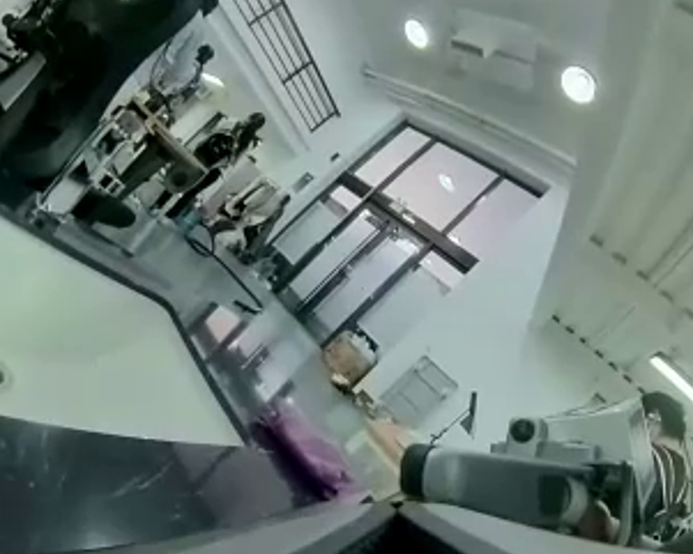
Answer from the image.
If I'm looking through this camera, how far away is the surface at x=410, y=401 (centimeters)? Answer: roughly 405.7 centimeters
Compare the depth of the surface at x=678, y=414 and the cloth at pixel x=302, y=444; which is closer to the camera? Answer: the cloth at pixel x=302, y=444
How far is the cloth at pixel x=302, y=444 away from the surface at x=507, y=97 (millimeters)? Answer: roughly 5953 millimeters
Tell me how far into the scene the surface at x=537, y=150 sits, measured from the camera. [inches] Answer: roughly 184.6 inches
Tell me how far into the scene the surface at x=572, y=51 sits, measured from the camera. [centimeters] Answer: roughly 353.8 centimeters
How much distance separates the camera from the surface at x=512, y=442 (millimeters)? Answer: roughly 195 millimeters
